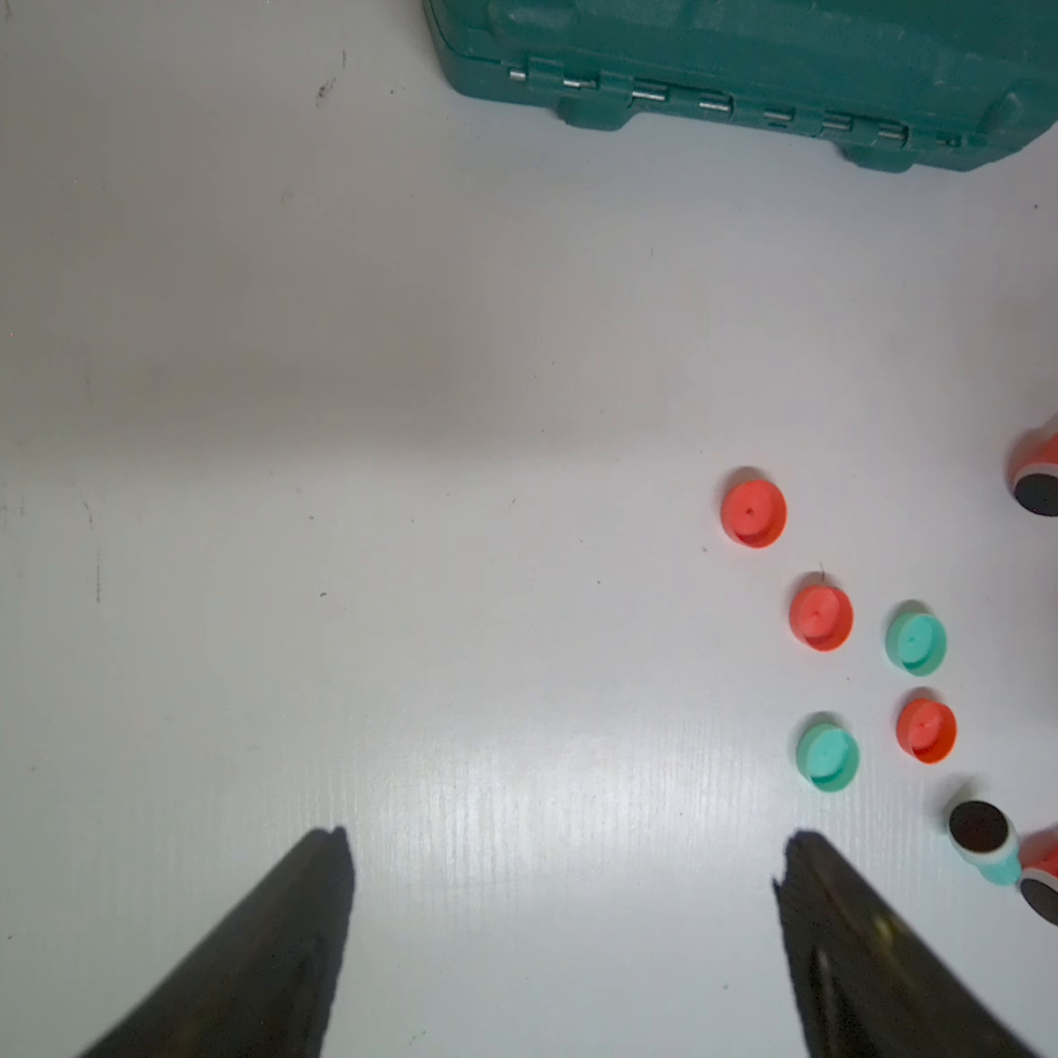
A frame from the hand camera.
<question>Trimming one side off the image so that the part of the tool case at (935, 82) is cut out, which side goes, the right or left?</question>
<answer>right</answer>
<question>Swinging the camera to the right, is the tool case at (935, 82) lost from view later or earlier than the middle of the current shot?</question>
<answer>later</answer>
